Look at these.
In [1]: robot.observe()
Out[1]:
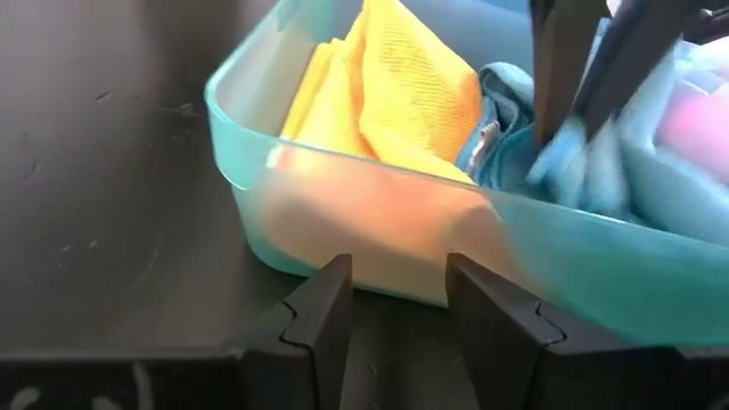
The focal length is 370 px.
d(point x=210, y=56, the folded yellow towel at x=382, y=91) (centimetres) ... 14
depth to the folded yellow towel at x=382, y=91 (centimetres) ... 15
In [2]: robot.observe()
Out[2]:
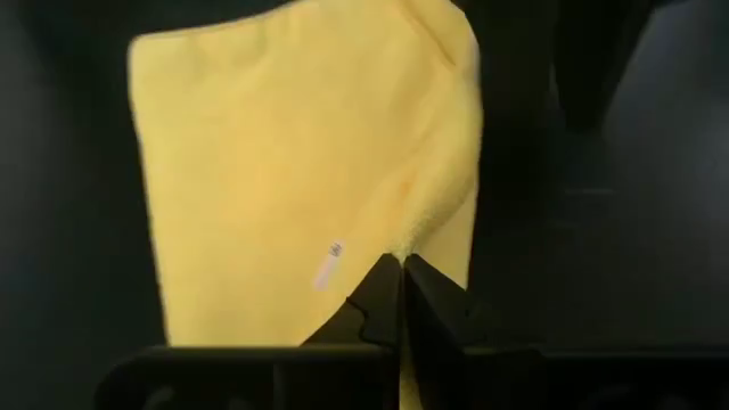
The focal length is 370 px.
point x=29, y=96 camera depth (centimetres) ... 23
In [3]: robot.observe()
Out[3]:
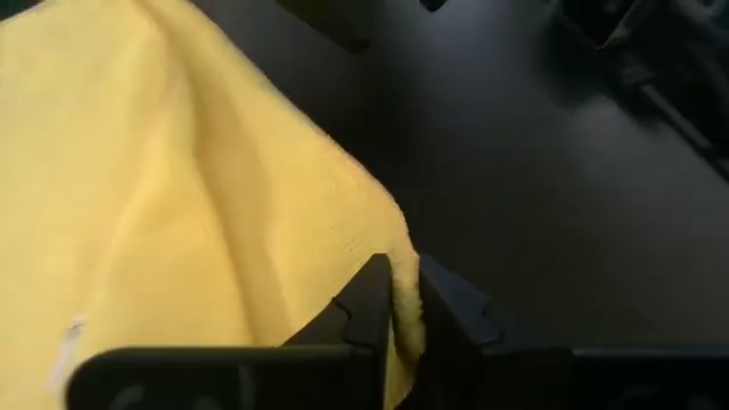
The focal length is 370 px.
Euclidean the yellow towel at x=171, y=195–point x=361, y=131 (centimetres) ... 9
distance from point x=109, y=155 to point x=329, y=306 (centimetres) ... 14
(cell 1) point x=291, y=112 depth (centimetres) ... 16
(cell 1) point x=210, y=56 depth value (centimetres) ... 23
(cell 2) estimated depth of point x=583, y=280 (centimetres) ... 16
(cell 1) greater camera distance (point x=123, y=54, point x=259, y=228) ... point x=123, y=54
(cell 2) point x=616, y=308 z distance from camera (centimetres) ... 16
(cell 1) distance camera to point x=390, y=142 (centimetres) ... 14
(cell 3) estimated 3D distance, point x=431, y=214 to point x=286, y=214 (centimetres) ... 6
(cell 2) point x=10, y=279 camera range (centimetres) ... 17
